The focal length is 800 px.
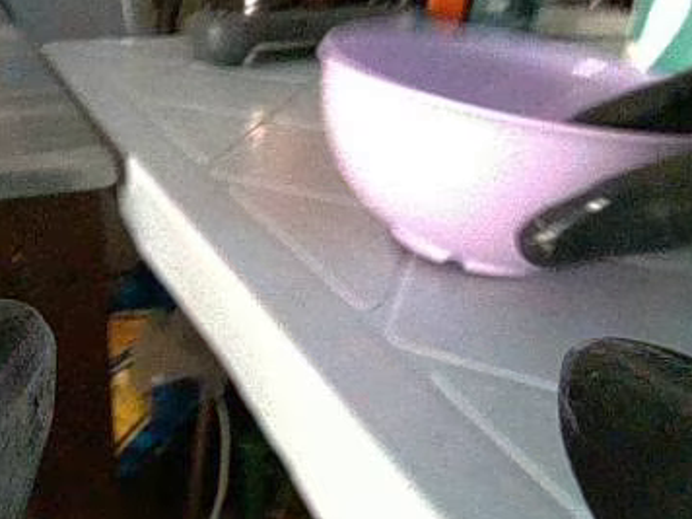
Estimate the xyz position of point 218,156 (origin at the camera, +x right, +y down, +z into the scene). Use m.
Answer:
(-0.067, -0.054, 0.412)

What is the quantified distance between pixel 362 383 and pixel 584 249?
0.251 feet

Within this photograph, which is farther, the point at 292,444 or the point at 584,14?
the point at 584,14

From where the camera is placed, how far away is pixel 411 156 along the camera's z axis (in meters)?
0.258

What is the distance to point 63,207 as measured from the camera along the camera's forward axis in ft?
1.322

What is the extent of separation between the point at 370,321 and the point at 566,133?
0.083 metres

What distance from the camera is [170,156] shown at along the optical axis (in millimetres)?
409

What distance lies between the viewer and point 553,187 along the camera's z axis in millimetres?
243

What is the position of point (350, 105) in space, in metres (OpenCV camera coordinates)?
(0.001, -0.052, 0.274)

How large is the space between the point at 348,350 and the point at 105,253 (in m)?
0.227

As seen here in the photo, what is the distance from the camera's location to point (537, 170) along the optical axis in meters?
0.240

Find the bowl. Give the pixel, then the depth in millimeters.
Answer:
(479, 133), 238 millimeters

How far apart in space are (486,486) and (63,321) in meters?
0.313

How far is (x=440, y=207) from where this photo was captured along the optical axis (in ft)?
0.870

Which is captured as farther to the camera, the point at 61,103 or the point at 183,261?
the point at 61,103

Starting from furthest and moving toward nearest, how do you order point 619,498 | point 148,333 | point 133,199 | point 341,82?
point 148,333 → point 133,199 → point 341,82 → point 619,498

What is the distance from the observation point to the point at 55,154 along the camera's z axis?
387 millimetres

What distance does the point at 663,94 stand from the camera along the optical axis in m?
0.264
